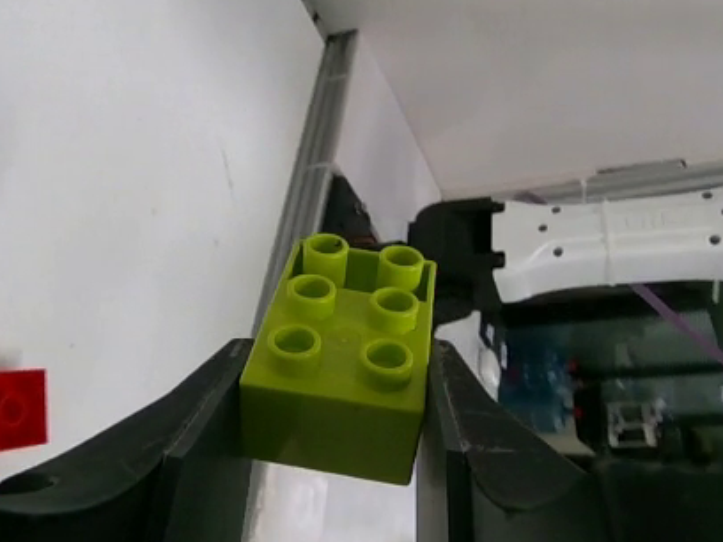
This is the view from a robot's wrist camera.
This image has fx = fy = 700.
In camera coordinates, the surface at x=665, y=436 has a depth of 4.41 m.
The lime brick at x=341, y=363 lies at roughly 0.12 m from the camera.
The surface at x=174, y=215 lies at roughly 0.42 m from the camera.
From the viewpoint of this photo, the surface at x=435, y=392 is 0.11 m away.
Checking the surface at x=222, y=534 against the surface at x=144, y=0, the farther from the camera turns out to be the surface at x=144, y=0.
